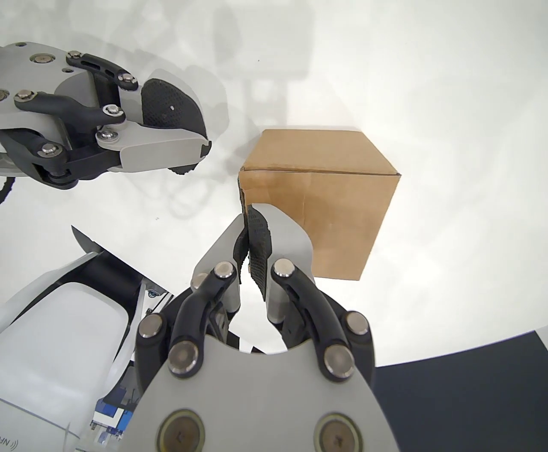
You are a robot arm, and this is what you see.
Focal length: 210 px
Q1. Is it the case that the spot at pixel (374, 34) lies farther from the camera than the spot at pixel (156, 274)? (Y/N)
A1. N

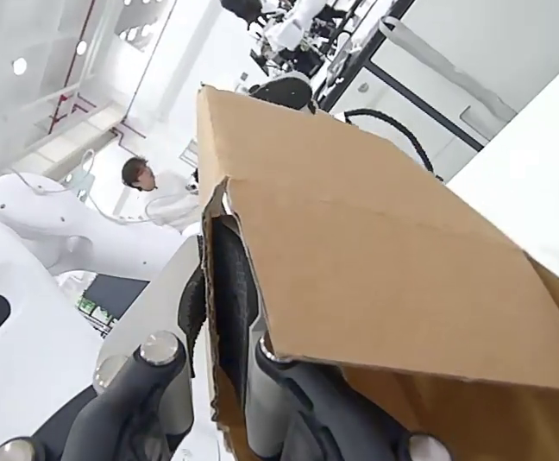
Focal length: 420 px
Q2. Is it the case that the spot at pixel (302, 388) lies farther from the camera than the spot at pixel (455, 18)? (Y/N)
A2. N

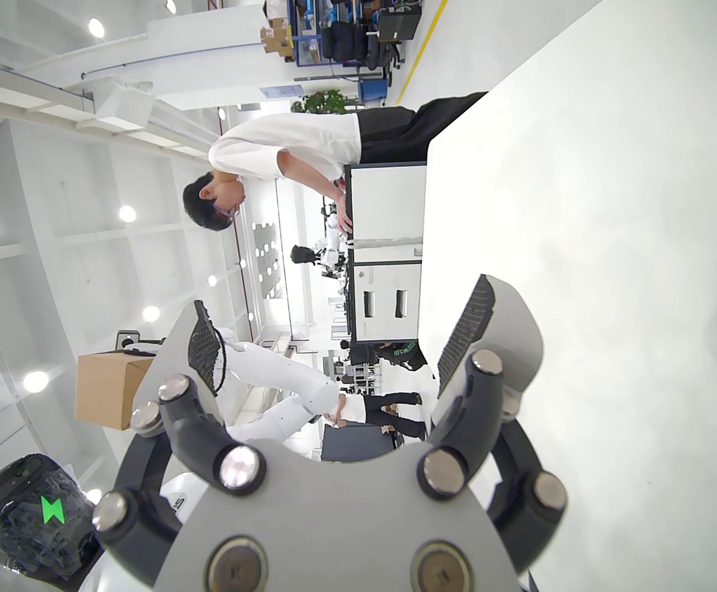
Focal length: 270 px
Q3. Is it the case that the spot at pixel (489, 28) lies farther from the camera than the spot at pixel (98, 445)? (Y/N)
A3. N

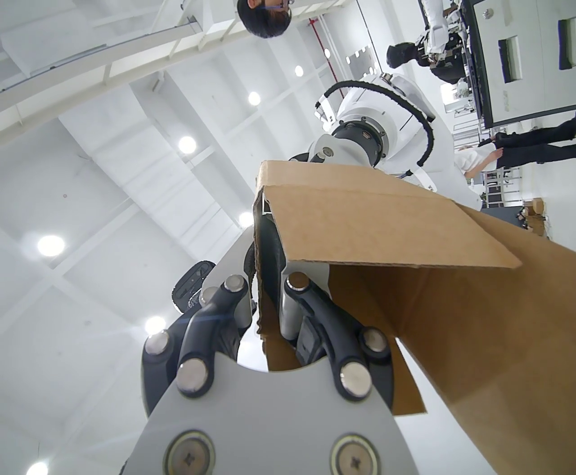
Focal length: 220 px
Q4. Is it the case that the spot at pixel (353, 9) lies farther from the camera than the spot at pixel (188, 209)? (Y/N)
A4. Y

